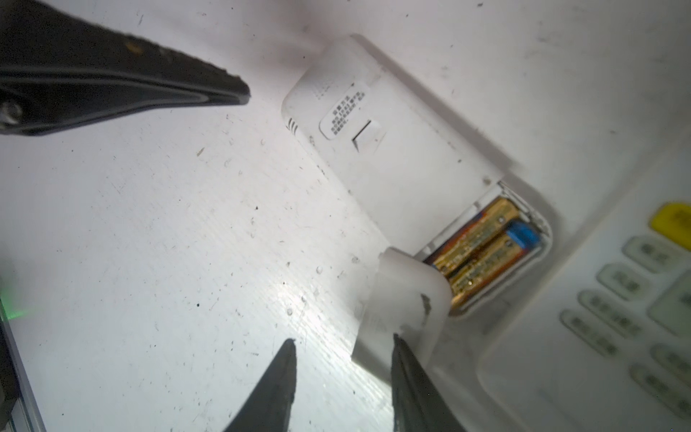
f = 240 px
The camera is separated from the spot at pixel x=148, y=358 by 17.5 centimetres.
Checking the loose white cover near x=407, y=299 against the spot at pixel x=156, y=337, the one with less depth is the loose white cover near x=407, y=299.
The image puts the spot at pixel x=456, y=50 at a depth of 11.4 centimetres.
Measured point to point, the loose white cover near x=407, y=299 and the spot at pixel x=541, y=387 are 4.8 centimetres apart.
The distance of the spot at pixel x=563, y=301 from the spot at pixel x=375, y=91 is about 10.3 centimetres.
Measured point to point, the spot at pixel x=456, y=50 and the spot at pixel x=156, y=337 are 25.2 centimetres apart.
